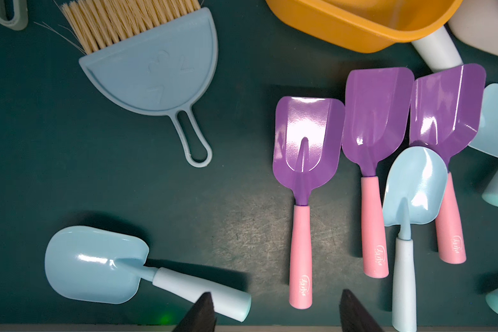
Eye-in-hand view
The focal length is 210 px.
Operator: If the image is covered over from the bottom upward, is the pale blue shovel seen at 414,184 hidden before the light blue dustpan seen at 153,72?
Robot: yes
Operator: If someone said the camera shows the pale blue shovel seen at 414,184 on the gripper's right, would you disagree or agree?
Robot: agree
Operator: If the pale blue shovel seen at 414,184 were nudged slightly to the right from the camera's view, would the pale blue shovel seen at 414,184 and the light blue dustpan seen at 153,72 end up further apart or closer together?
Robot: further apart
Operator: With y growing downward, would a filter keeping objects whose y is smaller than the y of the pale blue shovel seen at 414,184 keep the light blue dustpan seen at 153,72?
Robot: yes
